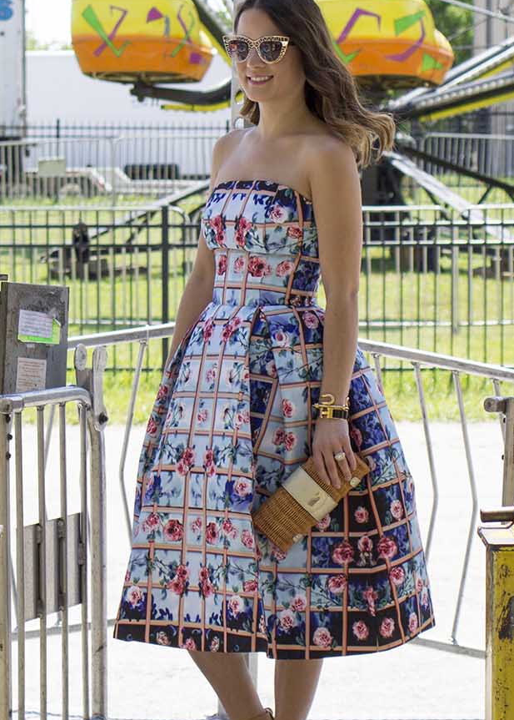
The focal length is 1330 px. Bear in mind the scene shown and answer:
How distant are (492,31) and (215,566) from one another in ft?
181

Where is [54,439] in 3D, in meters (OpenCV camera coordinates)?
(-1.72, 0.67, 11.28)

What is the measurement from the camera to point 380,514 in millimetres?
3536

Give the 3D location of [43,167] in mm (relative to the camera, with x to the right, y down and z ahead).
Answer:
(-4601, -4150, 28404)

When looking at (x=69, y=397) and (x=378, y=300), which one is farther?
(x=378, y=300)

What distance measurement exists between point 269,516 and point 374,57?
14.2 metres

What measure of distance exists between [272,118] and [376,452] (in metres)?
0.96

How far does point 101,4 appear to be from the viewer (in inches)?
709

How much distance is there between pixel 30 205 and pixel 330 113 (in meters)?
24.3

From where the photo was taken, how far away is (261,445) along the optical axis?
3496 mm

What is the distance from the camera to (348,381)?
3.45 m

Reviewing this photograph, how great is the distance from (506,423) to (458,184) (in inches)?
1144

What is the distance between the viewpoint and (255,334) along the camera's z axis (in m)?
3.51

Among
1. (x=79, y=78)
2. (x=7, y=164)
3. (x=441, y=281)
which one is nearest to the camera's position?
(x=441, y=281)

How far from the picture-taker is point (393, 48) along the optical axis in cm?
1685

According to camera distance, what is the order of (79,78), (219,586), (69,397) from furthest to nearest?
(79,78) → (69,397) → (219,586)

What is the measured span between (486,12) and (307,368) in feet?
50.8

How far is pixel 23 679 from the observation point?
4195 millimetres

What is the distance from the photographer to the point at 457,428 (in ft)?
35.7

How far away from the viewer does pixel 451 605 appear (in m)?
6.33

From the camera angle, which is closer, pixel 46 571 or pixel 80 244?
pixel 46 571

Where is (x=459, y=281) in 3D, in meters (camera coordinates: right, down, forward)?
(2.64, -1.02, 17.27)
